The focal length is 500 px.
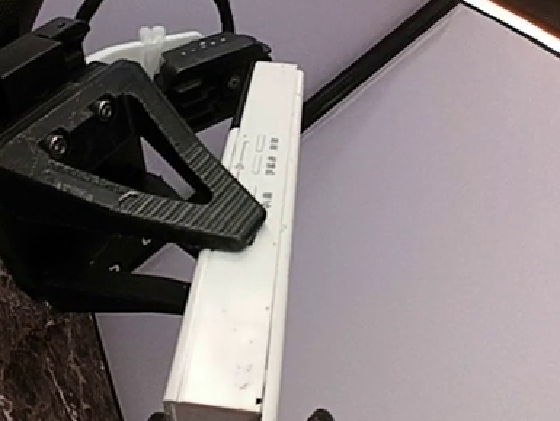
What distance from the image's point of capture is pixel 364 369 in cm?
64.3

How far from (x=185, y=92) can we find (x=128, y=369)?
2.388ft

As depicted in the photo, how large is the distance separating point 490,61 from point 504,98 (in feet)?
0.278

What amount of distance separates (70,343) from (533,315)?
2.299ft

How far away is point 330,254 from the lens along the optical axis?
0.755 metres

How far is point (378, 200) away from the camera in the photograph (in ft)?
2.498

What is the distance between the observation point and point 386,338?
0.650 metres

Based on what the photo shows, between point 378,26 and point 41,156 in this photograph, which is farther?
point 378,26

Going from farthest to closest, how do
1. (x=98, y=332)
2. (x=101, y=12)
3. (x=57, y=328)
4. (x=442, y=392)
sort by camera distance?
(x=98, y=332), (x=57, y=328), (x=101, y=12), (x=442, y=392)

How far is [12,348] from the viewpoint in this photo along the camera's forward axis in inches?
24.63

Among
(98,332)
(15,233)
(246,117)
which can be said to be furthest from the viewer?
(98,332)

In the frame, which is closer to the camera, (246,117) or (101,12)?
(246,117)

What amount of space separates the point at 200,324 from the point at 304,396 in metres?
0.593

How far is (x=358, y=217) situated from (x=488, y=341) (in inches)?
10.97

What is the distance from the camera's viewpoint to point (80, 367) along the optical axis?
2.445 feet

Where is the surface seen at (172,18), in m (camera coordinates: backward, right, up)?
(-0.681, -0.156, 0.281)

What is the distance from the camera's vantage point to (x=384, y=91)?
862 millimetres

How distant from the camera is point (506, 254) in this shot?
0.627 meters

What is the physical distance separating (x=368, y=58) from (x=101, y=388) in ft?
2.448

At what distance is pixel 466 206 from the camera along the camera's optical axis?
0.689m

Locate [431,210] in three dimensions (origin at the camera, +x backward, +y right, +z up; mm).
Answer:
(-713, 223, -2)

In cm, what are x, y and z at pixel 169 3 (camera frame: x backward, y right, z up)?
(-66.4, -15.7, 29.8)

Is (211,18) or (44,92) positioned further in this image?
(211,18)
